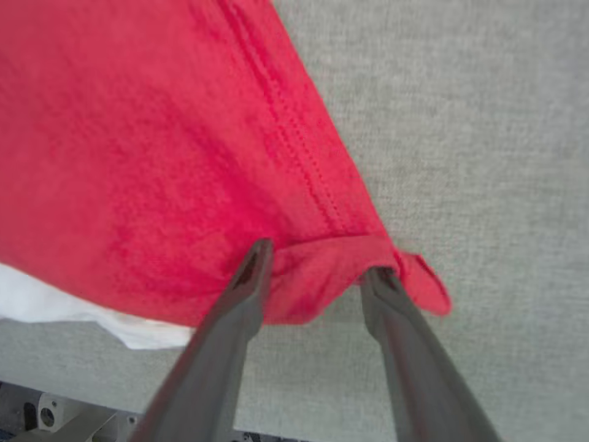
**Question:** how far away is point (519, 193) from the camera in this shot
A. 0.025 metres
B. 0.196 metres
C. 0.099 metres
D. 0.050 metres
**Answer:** C

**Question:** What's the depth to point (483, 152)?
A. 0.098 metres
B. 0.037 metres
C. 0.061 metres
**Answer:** A

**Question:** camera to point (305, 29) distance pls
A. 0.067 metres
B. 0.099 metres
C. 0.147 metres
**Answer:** B

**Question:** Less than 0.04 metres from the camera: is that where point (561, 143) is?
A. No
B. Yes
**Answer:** A

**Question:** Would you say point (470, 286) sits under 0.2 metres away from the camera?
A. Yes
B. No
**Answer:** A

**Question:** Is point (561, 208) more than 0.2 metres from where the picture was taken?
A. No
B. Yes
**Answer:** A

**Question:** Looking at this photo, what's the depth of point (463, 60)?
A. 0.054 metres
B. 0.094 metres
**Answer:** B

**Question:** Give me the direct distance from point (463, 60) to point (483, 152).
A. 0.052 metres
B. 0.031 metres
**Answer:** B

